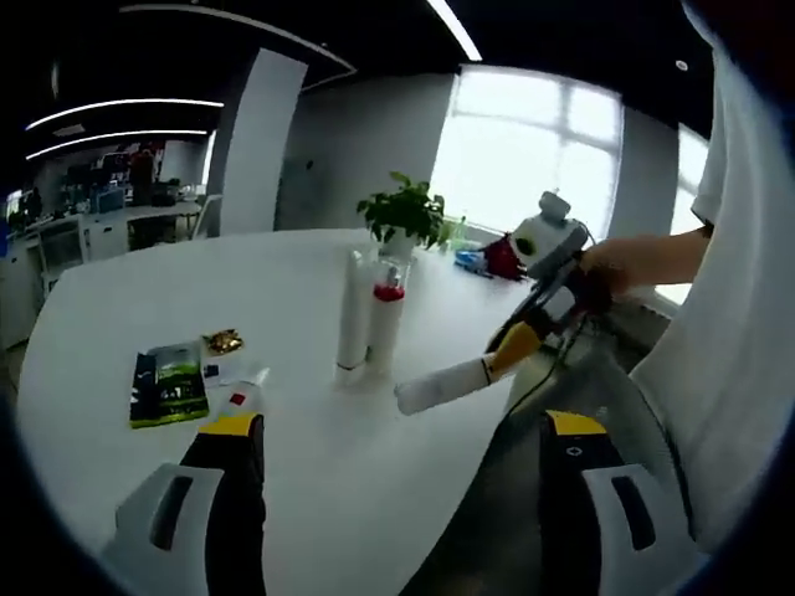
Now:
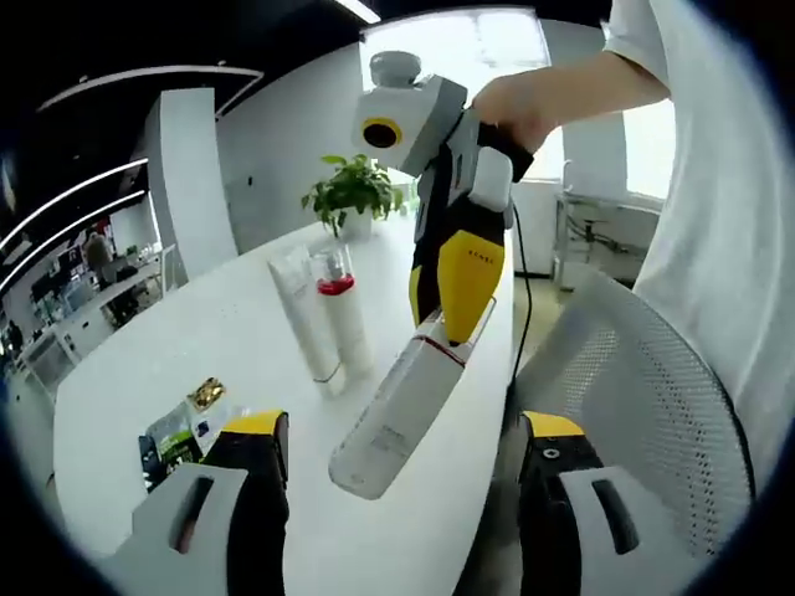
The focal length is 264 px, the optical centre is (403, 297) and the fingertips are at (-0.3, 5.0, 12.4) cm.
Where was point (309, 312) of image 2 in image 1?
[360, 307]
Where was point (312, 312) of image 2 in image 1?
[362, 308]
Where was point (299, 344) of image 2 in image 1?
[341, 331]
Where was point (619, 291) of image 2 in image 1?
[617, 372]
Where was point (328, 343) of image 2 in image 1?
[363, 339]
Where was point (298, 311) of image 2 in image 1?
[356, 302]
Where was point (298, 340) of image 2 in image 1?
[342, 327]
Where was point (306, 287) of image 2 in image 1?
[367, 285]
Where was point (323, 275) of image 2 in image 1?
[382, 280]
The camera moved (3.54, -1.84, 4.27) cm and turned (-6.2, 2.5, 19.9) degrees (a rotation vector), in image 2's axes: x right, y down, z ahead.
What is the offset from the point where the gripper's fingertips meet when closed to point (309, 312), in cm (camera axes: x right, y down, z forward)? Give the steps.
Match in image 1: (360, 307)
Lens distortion: too large to triangulate
Depth by eye ~ 25.0 cm
Right of the camera ~ -9.3 cm
Down from the camera ~ 1.5 cm
From the fingertips = (right, down, depth) - fingertips = (-9.3, 1.5, 25.0) - (-0.3, 5.0, 12.4) = (-9.0, -3.5, 12.6) cm
Between the fingers? no
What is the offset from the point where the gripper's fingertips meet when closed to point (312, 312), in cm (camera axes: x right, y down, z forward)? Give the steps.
Match in image 1: (362, 308)
Lens distortion: too large to triangulate
Depth by eye ~ 25.4 cm
Right of the camera ~ -9.1 cm
Down from the camera ~ 1.5 cm
From the fingertips = (right, down, depth) - fingertips = (-9.1, 1.5, 25.4) - (-0.3, 5.0, 12.4) = (-8.8, -3.5, 13.0) cm
Between the fingers? no
